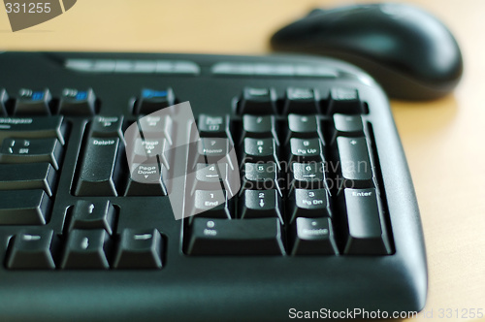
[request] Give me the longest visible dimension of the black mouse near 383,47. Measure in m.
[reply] ~0.110 m
